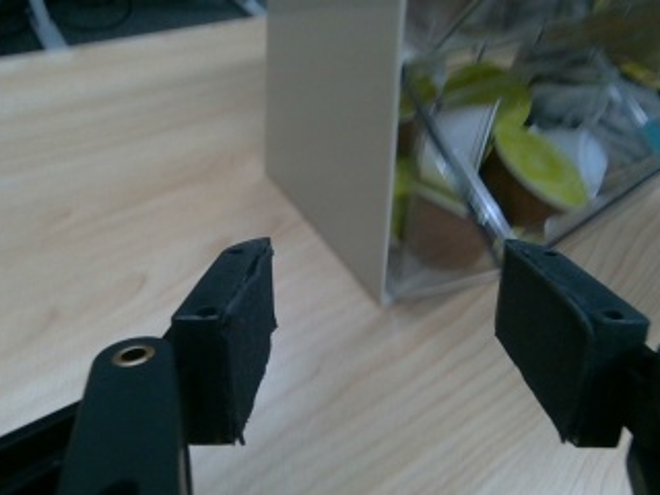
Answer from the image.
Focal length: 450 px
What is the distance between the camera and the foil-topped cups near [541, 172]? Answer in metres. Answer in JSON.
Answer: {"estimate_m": 0.194}
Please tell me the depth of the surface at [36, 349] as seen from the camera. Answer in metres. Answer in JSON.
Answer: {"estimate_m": 0.206}
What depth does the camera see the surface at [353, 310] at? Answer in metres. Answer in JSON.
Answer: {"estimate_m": 0.243}
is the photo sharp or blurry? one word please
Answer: blurry
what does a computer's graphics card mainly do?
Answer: it mainly renders the images that get shown on the screen.
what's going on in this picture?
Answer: a gripper with two dark fingers is open above a light wood-grain surface, facing a clear-fronted container of pods with yellow-green lids.
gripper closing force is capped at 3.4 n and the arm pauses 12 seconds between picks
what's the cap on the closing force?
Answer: the closing force is capped at 3.4 n.
